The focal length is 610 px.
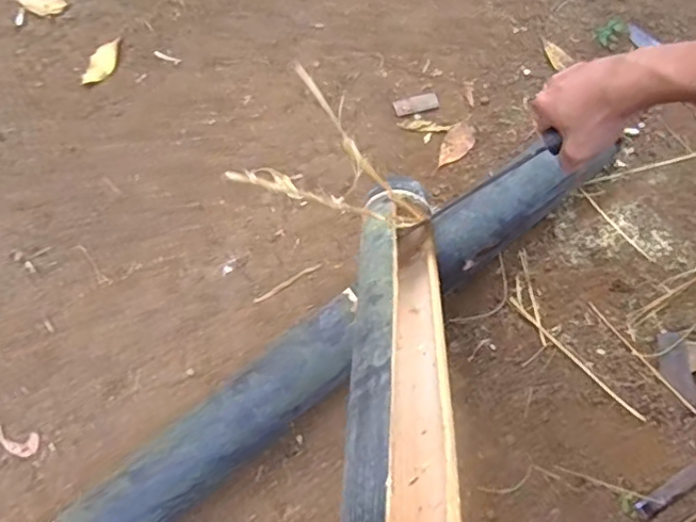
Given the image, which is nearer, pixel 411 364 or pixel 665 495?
pixel 411 364

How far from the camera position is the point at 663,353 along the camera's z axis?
0.684m

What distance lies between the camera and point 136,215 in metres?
0.866

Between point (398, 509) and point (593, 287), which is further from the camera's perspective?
point (593, 287)

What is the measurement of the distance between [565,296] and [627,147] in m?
0.240

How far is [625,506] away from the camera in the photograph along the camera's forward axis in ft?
2.128

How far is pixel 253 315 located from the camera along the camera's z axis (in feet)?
2.611

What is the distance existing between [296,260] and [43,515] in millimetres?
404

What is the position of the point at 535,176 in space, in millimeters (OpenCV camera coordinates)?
(236, -107, 736)

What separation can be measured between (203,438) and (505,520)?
334 millimetres

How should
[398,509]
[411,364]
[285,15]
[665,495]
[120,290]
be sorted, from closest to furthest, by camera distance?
[398,509] → [411,364] → [665,495] → [120,290] → [285,15]

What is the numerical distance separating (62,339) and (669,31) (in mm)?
974

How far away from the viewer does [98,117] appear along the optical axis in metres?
0.938

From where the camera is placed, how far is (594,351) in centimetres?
72.0

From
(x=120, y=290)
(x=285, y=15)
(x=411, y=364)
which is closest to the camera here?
(x=411, y=364)

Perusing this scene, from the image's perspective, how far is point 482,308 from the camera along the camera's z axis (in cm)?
76.1

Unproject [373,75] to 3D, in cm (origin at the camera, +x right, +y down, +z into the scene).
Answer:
(4.1, -28.9, 91.8)

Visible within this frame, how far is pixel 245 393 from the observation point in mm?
672

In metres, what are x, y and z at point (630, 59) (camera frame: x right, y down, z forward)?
(0.218, -0.156, 0.440)

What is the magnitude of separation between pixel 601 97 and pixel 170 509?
570 mm

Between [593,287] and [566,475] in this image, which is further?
[593,287]

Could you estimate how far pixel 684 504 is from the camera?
25.34 inches

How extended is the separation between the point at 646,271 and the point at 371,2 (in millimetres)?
603
